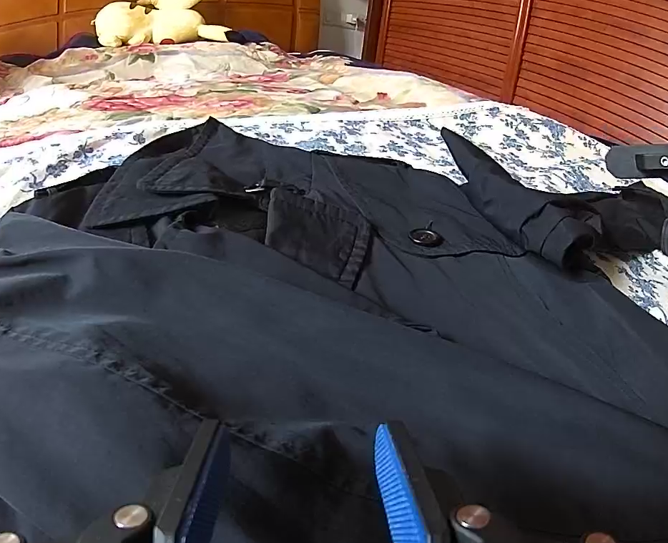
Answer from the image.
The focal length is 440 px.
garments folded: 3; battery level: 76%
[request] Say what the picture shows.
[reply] The picture shows a gripper held over a dark garment lying on a bed with floral covers.
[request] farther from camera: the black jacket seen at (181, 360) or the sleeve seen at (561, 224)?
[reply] the sleeve
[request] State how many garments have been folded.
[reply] 3 garments have been folded.
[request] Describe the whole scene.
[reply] A dark jacket or coat with a collar and a round button is spread out on a bed covered with floral fabrics. Two gripper fingers, with blue on their inner sides, reach in from the bottom of the view. Behind the bed are a yellow plush toy, wooden panelling and reddish-brown slatted doors.
